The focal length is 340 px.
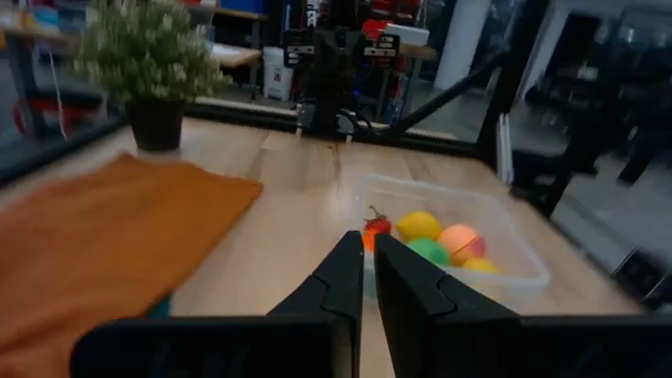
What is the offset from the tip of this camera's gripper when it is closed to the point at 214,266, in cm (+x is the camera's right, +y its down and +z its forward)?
(-13.1, 5.3, 22.2)

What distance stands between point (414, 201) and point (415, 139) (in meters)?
0.403

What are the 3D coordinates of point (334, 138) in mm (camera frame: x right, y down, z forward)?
(-8, -119, 743)

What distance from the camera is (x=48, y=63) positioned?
270.2cm

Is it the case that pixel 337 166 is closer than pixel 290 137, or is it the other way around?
pixel 337 166

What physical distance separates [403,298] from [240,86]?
467.3 centimetres

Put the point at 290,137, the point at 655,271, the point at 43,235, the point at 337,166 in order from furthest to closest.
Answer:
the point at 290,137 > the point at 337,166 > the point at 655,271 > the point at 43,235

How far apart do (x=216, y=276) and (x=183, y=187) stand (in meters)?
0.175

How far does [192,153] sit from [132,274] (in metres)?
0.301

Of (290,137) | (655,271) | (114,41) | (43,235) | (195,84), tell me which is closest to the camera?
(43,235)

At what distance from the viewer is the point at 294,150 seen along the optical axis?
25.38 inches

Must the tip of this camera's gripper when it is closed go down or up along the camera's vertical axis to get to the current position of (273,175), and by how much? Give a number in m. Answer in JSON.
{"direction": "up", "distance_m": 0.045}

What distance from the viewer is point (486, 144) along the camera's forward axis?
2.515ft

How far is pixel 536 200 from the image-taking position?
0.610m

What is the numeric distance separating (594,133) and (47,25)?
9.036ft

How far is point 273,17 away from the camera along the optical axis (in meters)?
4.352

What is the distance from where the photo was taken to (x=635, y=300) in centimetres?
37.5

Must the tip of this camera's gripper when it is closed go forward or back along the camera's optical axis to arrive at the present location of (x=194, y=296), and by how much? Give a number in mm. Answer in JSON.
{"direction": "forward", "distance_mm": 184}

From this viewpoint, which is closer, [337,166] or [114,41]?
[114,41]

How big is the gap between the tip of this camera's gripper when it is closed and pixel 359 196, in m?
0.257

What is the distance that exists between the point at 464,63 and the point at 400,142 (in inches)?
180.26

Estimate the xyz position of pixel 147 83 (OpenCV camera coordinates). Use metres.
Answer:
(-0.253, -0.144, 0.447)

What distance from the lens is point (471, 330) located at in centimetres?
4.6

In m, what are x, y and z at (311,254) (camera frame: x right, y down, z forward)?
(-0.029, 0.068, 0.372)

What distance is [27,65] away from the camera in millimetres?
2368

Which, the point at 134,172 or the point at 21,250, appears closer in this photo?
the point at 21,250

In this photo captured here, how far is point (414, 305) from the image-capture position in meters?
0.067
